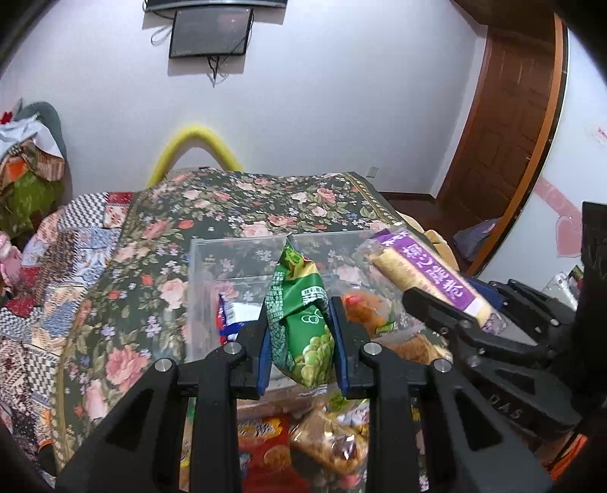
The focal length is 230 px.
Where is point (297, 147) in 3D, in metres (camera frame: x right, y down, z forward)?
(-0.044, -0.621, 1.391)

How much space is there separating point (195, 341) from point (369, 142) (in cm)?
168.1

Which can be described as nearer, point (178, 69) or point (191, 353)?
point (191, 353)

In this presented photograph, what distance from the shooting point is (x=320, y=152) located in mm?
1464

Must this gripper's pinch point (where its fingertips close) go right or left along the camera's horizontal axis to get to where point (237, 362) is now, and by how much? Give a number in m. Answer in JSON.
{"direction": "left", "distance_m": 0.023}

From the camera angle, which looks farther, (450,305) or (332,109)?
(332,109)

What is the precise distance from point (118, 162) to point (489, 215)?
107.28 inches

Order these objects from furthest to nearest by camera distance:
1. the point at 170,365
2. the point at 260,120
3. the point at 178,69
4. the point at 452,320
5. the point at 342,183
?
the point at 260,120 → the point at 178,69 → the point at 342,183 → the point at 452,320 → the point at 170,365

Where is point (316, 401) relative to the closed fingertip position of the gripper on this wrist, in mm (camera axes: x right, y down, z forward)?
(12, 117, 59)

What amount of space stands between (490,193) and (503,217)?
2.609 ft

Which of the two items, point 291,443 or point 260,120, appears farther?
point 260,120

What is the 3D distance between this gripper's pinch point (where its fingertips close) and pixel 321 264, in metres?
0.22

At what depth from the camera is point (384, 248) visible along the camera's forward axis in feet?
0.52

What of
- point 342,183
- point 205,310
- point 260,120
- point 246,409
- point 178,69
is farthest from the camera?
point 260,120

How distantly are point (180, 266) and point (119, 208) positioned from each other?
1.825ft

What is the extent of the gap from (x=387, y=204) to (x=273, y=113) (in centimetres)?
98.3

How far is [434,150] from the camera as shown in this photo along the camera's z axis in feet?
5.75

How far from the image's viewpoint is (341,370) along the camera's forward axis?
73mm

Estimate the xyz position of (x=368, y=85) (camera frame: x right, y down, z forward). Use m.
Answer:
(0.410, -1.030, 1.208)

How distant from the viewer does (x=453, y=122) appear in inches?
62.40

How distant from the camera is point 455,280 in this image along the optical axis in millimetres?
133

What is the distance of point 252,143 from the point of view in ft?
4.16

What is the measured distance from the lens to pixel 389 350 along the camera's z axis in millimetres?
76

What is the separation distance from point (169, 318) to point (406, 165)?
201.3cm

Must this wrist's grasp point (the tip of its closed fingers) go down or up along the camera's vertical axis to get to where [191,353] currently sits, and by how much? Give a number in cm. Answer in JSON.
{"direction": "down", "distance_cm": 5.6}

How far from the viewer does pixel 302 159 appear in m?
1.46

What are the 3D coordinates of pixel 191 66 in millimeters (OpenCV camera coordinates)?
(-583, -921, 834)
